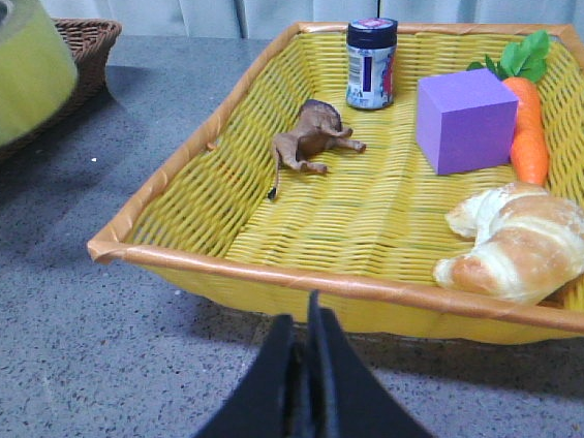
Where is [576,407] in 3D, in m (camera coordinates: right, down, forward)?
(0.146, 0.097, 0.263)

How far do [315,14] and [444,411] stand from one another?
1.854 ft

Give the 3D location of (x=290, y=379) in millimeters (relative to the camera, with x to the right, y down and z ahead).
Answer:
(0, 27, 87)

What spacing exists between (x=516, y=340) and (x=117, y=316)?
23.8 centimetres

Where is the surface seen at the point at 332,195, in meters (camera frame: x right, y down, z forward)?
(0.032, -0.019, 0.406)

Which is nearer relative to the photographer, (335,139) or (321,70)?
(335,139)

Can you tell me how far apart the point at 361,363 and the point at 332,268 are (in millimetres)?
247

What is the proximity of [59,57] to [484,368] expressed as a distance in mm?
298

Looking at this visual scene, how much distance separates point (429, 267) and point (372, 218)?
0.06m

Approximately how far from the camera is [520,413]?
262mm

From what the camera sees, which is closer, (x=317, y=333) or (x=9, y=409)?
(x=317, y=333)

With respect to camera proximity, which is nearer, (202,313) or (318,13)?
(202,313)

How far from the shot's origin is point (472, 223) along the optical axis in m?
0.33

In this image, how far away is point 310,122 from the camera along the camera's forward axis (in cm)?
44.1

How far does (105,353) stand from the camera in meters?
0.31

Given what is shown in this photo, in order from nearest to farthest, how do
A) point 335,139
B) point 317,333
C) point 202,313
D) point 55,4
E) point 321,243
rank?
point 317,333
point 202,313
point 321,243
point 335,139
point 55,4

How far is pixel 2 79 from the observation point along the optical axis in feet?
0.87

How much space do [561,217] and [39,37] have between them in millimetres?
301

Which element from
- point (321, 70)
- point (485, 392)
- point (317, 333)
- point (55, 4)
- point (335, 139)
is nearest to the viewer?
point (317, 333)

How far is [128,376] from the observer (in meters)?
0.29

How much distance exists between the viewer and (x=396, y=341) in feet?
0.99

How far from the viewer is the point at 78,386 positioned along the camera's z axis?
0.29 metres

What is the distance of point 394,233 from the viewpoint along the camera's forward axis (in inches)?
14.10
